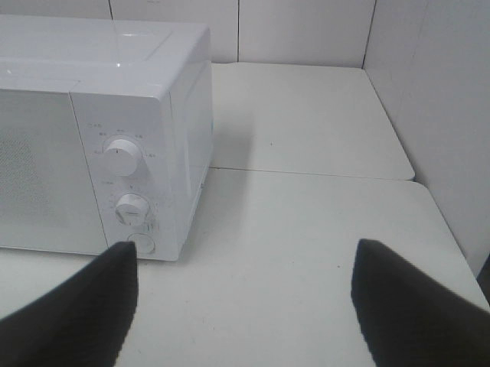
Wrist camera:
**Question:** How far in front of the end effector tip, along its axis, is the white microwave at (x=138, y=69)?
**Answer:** Around 35.0cm forward.

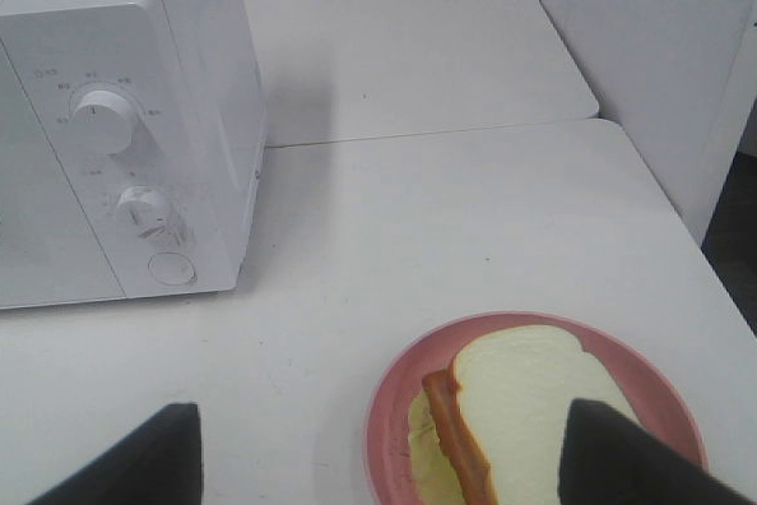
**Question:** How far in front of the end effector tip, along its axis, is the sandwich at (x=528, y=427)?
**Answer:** Around 22.3cm forward.

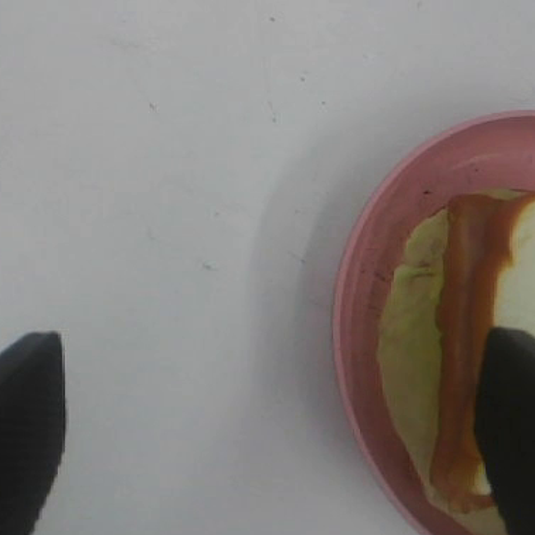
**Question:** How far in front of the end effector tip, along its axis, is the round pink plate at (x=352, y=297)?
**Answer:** Around 18.0cm forward.

